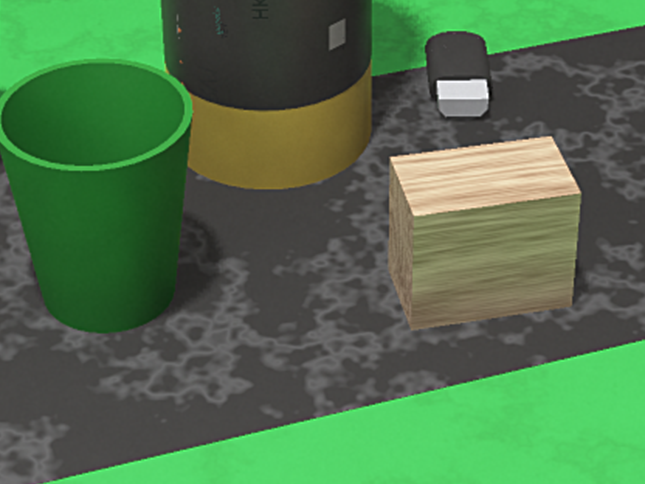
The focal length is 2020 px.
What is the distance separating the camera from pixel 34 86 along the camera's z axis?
76.7 cm

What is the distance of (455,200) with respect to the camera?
29.58 inches

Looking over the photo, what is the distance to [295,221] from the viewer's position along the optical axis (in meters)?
0.83

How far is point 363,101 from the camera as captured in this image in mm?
855

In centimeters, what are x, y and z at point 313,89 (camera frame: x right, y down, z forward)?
(-0.3, -6.2, 82.5)

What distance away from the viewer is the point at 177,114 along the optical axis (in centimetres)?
76.2

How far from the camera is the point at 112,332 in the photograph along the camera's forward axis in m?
0.78

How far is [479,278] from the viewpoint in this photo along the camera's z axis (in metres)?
0.77

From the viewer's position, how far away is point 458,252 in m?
0.76

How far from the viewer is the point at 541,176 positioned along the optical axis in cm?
76.3
